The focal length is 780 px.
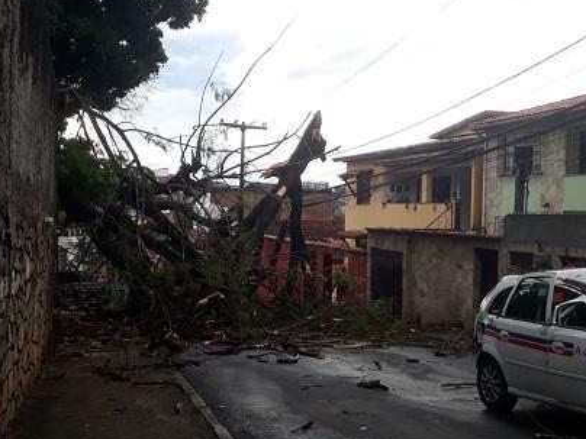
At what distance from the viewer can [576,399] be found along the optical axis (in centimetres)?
838

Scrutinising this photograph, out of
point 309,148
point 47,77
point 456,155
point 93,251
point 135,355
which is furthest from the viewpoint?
point 456,155

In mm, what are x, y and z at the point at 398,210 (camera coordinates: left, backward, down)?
(-4633, -34499, -382)

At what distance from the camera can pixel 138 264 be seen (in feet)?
49.8

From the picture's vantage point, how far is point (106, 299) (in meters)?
16.6

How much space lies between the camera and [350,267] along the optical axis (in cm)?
3011

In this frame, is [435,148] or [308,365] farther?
[435,148]

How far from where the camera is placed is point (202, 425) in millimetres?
8164

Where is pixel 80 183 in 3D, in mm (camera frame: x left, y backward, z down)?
(3933, -14196, -672)

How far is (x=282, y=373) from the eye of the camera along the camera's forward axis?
43.4ft

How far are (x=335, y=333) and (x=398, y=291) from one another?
7.95 metres

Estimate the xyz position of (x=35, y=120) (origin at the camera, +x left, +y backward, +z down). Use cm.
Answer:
(295, -877, -113)

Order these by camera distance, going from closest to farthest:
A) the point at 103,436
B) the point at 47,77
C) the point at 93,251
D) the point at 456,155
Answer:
1. the point at 103,436
2. the point at 47,77
3. the point at 93,251
4. the point at 456,155

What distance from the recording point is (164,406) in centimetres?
915

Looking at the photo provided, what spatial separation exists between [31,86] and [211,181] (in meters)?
8.83

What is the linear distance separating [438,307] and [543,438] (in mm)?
14110

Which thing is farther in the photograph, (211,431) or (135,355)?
(135,355)

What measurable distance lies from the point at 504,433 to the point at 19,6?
268 inches

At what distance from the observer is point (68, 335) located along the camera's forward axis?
15069mm

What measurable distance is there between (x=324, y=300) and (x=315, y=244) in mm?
11406

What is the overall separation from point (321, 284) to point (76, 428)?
40.6 feet

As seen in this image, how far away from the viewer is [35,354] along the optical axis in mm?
9960

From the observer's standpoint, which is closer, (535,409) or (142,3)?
(535,409)
